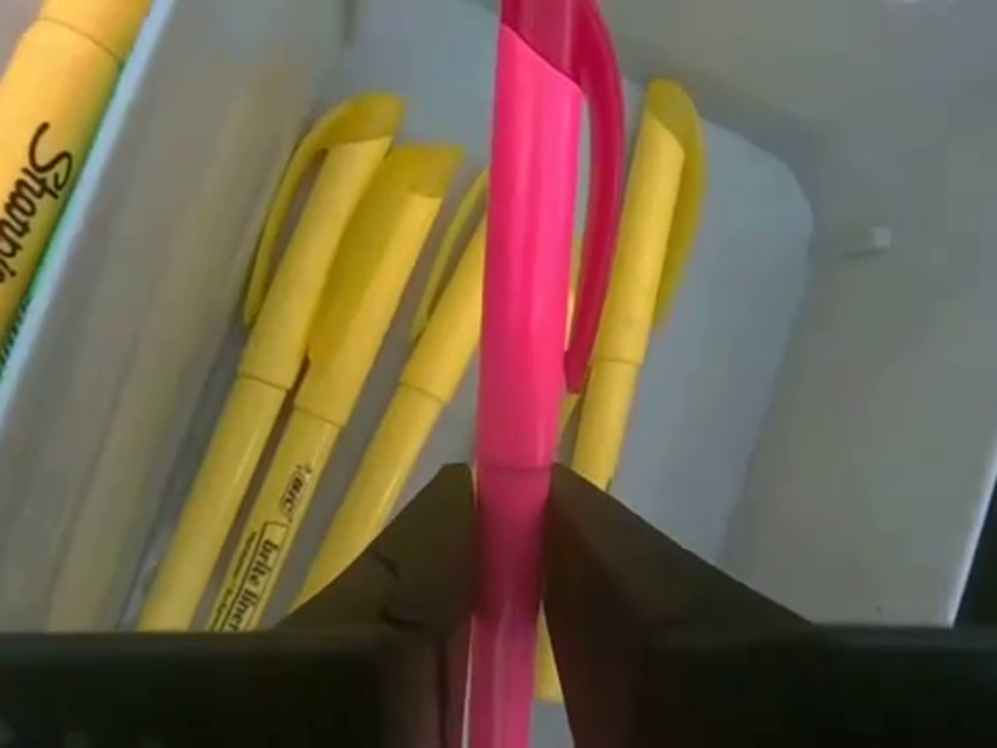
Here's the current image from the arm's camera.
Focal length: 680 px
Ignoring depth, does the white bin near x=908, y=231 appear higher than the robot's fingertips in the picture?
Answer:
yes
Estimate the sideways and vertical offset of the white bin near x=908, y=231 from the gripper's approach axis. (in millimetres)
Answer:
84 millimetres right, 36 millimetres up
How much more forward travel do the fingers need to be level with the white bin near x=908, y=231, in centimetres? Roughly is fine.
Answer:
4 centimetres
